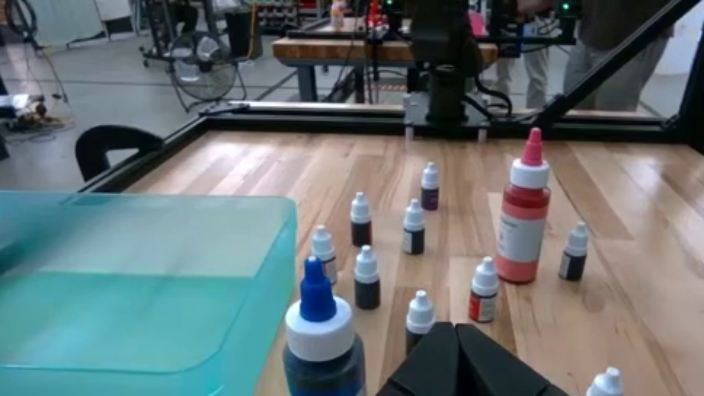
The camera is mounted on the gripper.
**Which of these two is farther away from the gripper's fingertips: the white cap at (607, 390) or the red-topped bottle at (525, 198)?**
red-topped bottle

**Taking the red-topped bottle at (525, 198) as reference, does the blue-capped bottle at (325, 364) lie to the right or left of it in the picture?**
left

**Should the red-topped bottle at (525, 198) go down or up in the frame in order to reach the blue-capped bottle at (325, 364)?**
down

